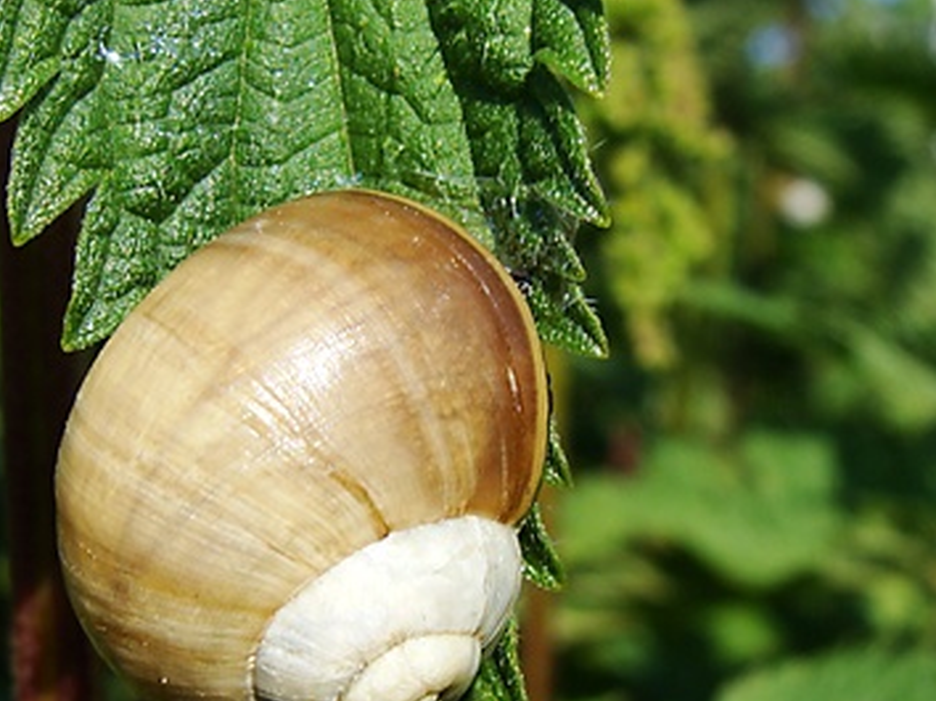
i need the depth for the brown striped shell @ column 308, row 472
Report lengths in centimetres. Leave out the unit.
15.8

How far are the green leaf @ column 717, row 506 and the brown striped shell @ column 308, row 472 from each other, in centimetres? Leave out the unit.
16.3

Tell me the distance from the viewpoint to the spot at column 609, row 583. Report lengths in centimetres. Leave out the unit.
31.0

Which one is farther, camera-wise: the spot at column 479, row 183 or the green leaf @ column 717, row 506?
green leaf @ column 717, row 506

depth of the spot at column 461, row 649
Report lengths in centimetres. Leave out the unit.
16.2

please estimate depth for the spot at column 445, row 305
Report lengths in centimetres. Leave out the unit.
16.5

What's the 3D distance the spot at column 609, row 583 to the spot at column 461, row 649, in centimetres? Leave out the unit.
14.9

